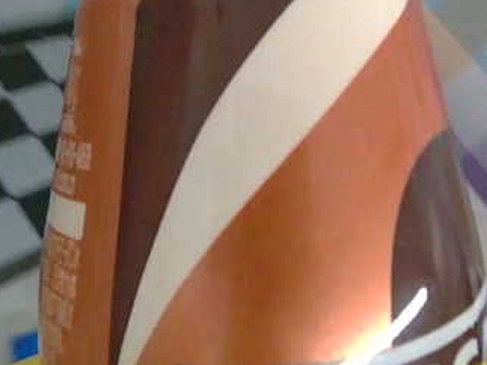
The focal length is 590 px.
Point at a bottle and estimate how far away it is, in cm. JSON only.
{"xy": [267, 332], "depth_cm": 5.3}
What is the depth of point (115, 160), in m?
0.059
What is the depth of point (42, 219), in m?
0.397
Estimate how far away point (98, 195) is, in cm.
5.9
